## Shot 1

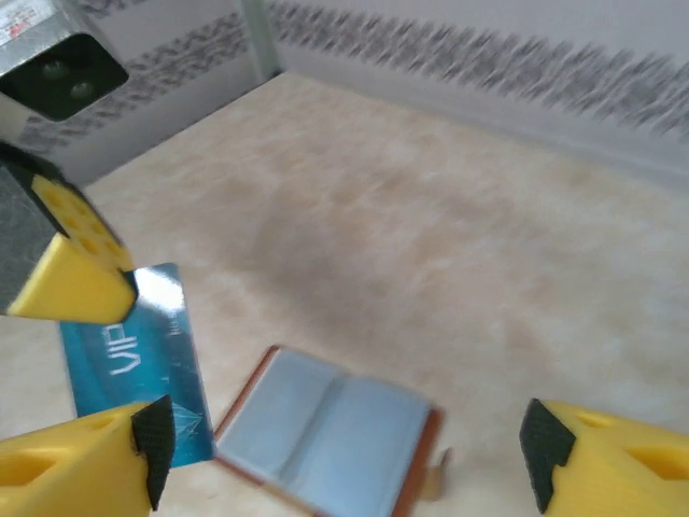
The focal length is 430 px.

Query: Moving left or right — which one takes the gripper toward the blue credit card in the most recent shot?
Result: left
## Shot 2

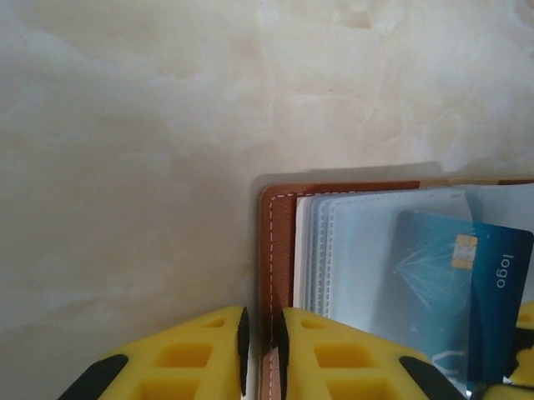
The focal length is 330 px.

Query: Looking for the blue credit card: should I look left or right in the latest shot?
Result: right
